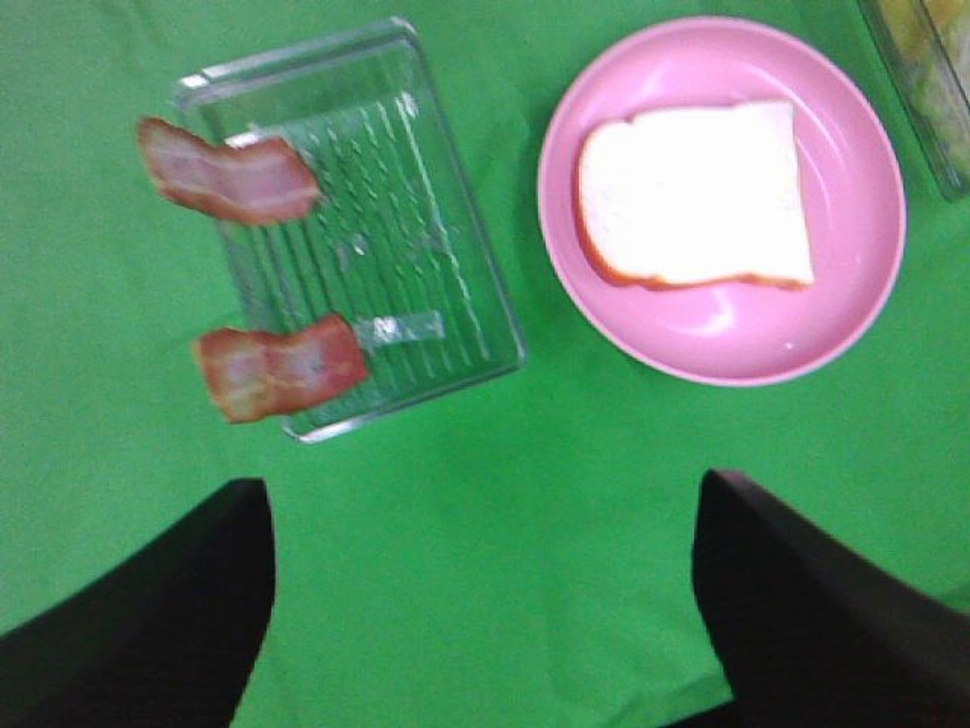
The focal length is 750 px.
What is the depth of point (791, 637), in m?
0.090
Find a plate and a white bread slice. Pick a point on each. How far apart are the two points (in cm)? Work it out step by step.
Plate: pixel (732, 334), depth: about 44.7 cm
White bread slice: pixel (688, 196), depth: about 43.8 cm
Offset across the image: about 8.6 cm
Depth offset = 44.7 - 43.8 = 0.9 cm
Distance = sqrt(offset across the image^2 + depth offset^2) = sqrt(8.6^2 + 0.9^2) = 8.6 cm
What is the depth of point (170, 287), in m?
0.437
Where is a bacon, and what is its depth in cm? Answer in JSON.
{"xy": [261, 182], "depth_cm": 44.2}
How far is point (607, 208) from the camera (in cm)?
43.4
